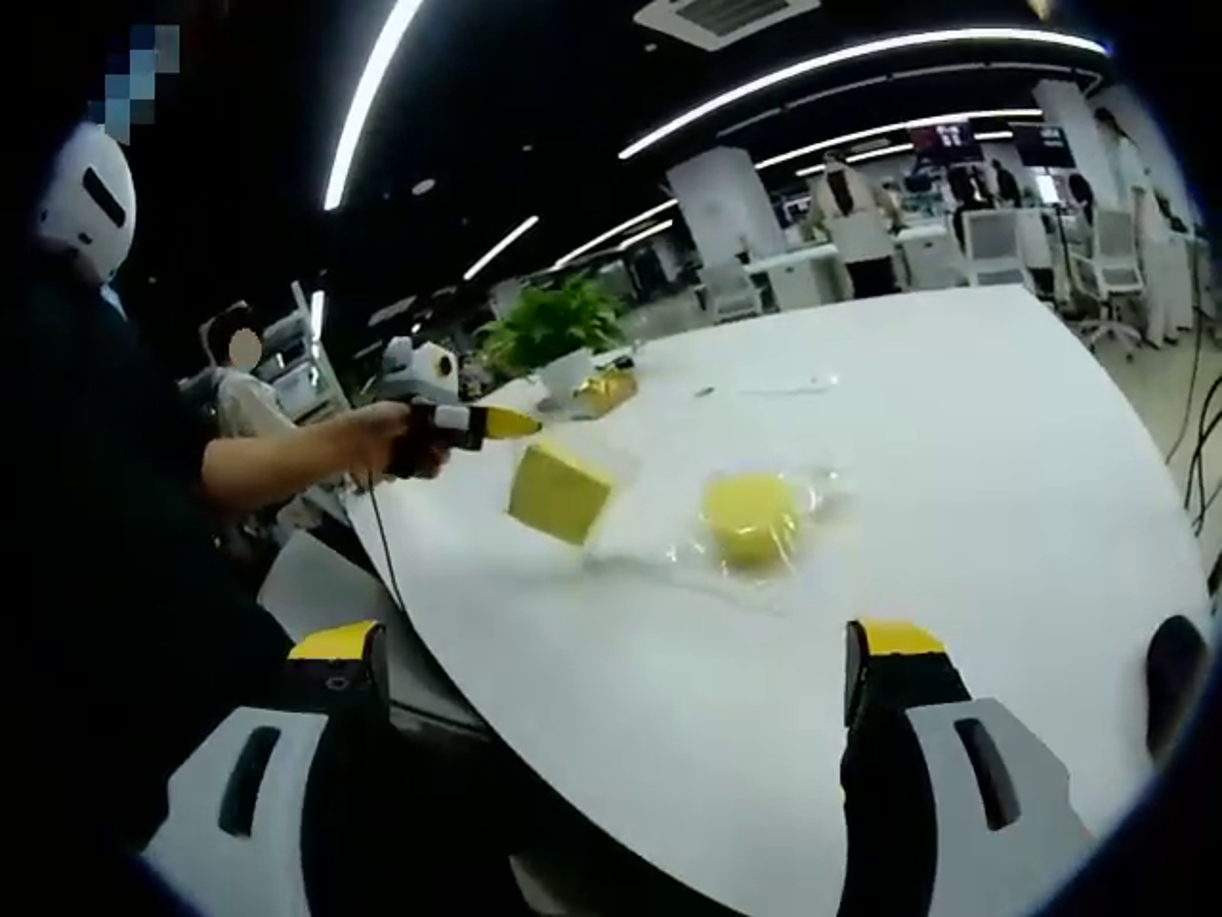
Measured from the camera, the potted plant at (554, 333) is 37.3 inches away.
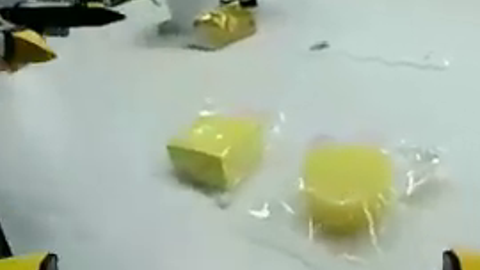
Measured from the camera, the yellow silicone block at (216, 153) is 14.3 inches away.
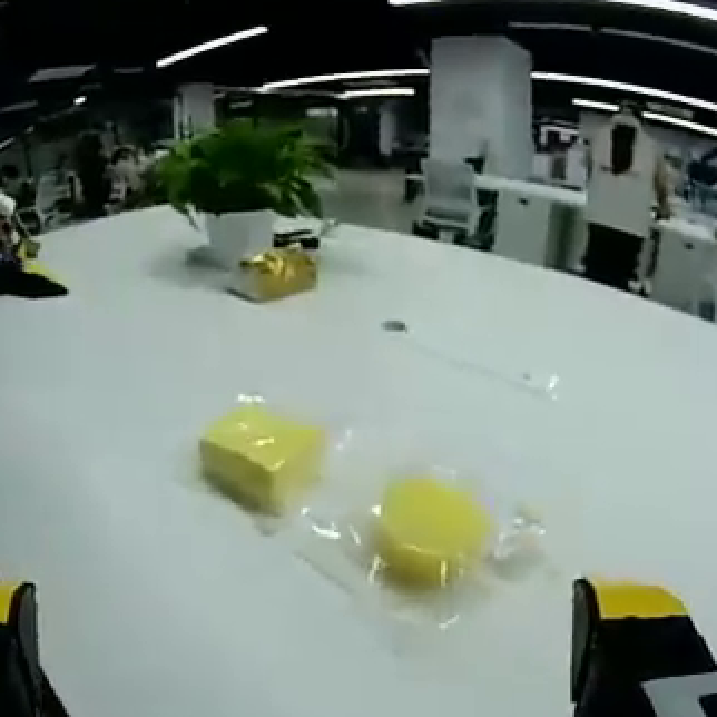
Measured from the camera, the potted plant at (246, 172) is 33.3 inches away.
